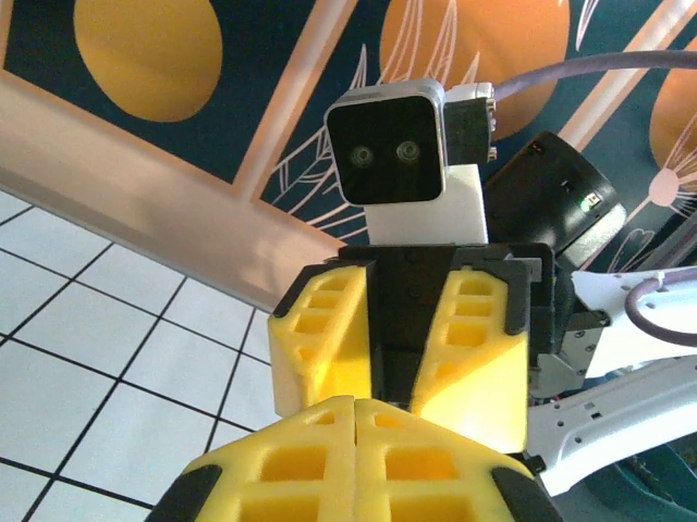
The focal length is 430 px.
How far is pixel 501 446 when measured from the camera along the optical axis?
114 millimetres

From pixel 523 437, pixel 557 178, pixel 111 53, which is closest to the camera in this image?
pixel 523 437

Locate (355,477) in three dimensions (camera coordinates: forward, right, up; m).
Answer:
(0.062, 0.001, -0.031)

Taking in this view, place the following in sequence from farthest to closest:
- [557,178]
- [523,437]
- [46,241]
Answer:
1. [46,241]
2. [557,178]
3. [523,437]

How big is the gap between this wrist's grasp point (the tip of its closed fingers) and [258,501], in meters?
0.04

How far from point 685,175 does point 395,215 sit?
0.62 m

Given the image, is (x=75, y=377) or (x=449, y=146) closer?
(x=449, y=146)

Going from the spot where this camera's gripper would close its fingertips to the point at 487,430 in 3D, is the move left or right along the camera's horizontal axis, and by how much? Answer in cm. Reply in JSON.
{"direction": "right", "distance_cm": 3.5}

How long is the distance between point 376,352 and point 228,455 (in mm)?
106

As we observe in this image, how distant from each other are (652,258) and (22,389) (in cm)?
80.1

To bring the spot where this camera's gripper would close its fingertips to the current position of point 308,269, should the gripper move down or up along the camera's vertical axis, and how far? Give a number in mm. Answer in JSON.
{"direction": "up", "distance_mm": 32}

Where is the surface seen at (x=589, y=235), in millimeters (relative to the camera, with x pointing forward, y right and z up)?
(233, 132, 15)

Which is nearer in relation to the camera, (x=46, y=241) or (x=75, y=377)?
(x=75, y=377)

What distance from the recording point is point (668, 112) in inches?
21.93

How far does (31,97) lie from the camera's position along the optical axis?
54.8 cm

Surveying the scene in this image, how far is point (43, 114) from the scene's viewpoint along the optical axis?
0.56m

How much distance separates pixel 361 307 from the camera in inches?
5.86

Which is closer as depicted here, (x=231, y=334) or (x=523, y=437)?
(x=523, y=437)

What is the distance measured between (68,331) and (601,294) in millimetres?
464

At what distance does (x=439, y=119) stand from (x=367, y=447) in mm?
122

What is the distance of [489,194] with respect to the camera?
24.2 centimetres

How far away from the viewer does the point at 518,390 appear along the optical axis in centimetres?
11.4

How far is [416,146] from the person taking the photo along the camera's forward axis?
162mm

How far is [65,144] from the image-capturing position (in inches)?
22.67

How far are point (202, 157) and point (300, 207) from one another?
14.9 cm

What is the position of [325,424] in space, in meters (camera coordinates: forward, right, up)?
(0.079, -0.004, -0.030)

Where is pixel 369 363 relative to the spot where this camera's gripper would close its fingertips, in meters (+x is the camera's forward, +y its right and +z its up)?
(0.064, 0.007, -0.003)
